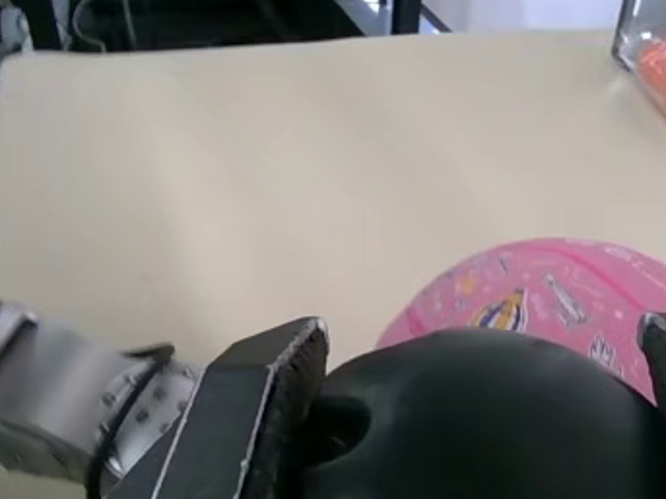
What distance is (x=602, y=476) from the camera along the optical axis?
6.7cm

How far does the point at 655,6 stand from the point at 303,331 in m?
0.802

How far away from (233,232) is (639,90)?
1.545ft

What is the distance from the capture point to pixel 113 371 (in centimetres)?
32.8

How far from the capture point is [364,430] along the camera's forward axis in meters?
0.076

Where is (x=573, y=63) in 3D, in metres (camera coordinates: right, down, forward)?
(0.267, -0.207, 0.829)

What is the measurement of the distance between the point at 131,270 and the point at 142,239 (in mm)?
36

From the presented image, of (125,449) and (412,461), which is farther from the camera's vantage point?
(125,449)

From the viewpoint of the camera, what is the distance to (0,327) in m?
0.319

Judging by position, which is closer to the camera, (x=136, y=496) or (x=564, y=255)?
(x=136, y=496)

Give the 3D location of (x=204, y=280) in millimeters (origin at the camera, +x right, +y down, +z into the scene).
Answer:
(-85, 21, 523)

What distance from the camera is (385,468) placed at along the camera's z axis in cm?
7.0

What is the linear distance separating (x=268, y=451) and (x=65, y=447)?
0.879 feet

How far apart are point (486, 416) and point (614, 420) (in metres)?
0.014

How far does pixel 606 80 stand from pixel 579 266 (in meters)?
0.592

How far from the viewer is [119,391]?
320 millimetres

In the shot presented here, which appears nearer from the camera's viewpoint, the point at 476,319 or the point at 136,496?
the point at 136,496

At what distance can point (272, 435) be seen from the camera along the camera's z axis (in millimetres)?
72

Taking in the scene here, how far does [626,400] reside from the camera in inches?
3.03

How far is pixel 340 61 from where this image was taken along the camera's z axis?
2.674 feet

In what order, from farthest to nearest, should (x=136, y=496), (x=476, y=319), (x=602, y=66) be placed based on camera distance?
1. (x=602, y=66)
2. (x=476, y=319)
3. (x=136, y=496)

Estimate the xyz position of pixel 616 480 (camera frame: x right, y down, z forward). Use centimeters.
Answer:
(2.6, 2.2, 6.7)

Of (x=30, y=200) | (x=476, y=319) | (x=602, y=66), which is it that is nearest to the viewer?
(x=476, y=319)
